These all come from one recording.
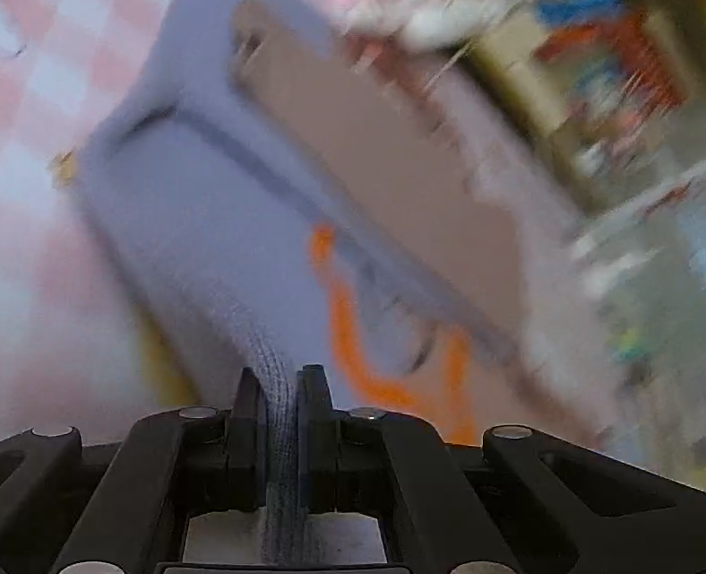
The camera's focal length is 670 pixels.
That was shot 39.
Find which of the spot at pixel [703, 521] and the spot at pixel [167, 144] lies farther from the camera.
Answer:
the spot at pixel [167, 144]
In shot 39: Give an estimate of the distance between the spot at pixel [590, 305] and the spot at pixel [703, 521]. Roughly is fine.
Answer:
74 cm
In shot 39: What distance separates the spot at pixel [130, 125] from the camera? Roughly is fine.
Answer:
25 cm
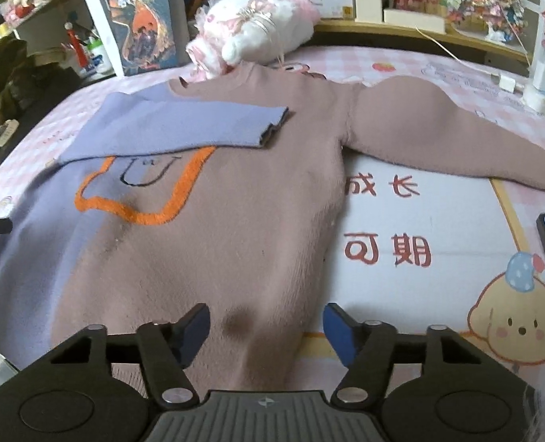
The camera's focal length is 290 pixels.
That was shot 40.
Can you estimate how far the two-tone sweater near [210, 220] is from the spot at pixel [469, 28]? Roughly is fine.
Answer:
64 cm
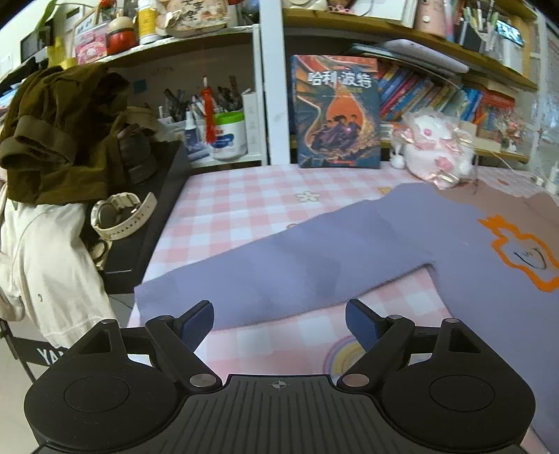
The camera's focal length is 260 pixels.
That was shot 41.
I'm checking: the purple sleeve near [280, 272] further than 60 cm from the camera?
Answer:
no
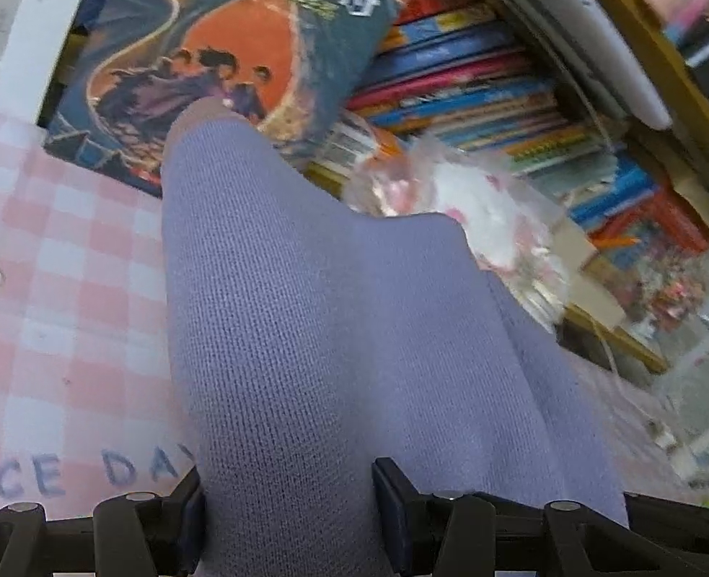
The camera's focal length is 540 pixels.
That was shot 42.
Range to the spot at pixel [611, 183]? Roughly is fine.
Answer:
60 cm
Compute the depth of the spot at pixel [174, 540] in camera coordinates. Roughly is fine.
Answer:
9 cm
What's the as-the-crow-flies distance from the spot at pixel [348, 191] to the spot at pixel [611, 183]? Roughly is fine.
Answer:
37 cm
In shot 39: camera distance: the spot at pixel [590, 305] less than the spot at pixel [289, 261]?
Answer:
no
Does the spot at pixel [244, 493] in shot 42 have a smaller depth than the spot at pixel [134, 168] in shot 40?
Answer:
yes
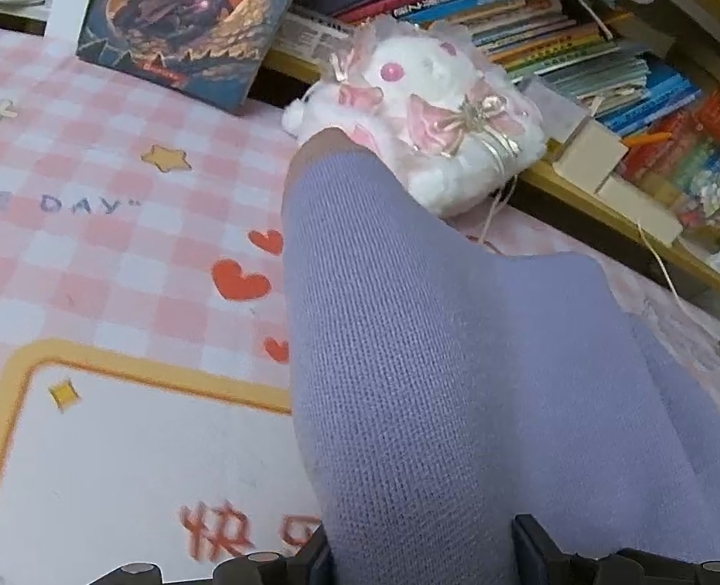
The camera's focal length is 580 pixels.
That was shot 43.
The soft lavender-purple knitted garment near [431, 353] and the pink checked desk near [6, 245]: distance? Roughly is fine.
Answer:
24 cm
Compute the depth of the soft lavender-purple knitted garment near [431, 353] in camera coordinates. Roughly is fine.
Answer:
14 cm
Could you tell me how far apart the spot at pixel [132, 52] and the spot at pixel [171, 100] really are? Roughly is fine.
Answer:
6 cm
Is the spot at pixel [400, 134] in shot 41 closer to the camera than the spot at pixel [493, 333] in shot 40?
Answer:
no
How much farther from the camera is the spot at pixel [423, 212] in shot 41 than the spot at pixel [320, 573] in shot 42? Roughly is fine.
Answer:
20 cm
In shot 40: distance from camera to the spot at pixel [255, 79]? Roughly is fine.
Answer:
37 cm
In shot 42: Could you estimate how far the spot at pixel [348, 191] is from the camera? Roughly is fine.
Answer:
41 cm
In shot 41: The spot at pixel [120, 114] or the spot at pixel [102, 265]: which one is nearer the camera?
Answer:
the spot at pixel [102, 265]
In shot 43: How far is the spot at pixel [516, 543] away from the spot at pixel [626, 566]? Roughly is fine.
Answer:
4 cm
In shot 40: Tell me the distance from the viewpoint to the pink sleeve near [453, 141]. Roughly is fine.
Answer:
25 cm
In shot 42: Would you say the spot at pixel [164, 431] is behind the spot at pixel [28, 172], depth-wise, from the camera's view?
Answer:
no
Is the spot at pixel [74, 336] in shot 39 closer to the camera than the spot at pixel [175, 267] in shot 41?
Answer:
yes
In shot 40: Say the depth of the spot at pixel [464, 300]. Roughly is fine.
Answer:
16 cm
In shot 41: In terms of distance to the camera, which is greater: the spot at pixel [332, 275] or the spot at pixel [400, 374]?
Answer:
the spot at pixel [332, 275]
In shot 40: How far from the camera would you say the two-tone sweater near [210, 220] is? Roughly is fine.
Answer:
22 cm
